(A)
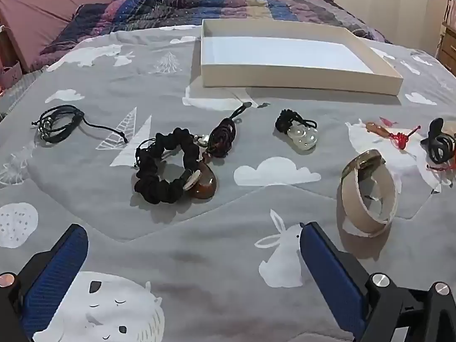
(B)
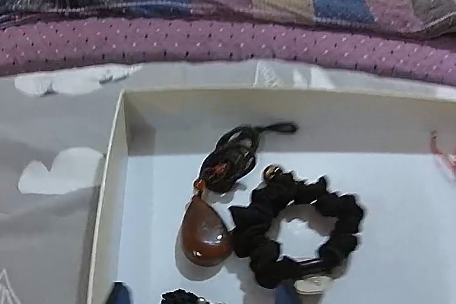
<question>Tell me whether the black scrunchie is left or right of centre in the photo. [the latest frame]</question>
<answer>Right</answer>
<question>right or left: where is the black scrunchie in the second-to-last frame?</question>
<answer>Left</answer>
